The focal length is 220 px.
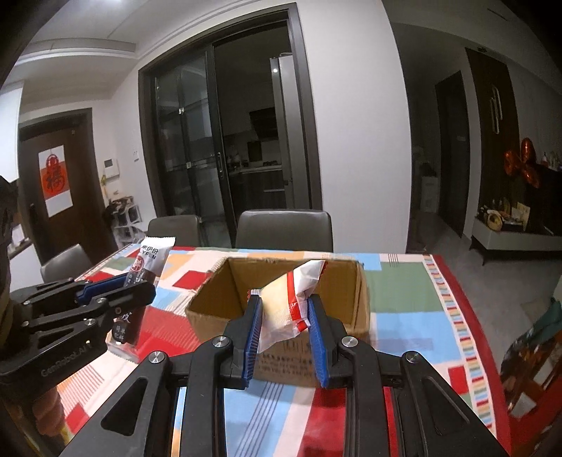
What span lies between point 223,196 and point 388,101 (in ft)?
4.499

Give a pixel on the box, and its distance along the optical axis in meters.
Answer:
[210, 299], 0.316 meters

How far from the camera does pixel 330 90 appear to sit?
1046mm

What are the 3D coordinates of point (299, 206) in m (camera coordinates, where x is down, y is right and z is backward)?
(-0.273, 0.119, -1.628)

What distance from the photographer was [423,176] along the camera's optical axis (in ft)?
8.942

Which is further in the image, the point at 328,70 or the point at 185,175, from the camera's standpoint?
the point at 185,175

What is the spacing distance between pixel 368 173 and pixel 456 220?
2.014 m

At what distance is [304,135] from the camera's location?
1.268 m

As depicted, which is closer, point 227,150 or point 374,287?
point 374,287

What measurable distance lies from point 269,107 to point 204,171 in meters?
2.170

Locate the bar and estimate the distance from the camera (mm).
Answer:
[143,268], 143 mm

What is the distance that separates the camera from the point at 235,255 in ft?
2.374

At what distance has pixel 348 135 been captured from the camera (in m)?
1.144

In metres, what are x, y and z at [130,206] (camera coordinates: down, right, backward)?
(-0.359, -1.559, -1.778)

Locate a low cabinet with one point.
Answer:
[520, 239]

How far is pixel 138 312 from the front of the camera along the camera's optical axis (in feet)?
0.435

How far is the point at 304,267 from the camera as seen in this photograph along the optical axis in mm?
118

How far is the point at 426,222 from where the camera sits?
8.482 ft

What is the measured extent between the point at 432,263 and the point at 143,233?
7.190 feet

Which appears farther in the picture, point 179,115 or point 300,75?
point 179,115
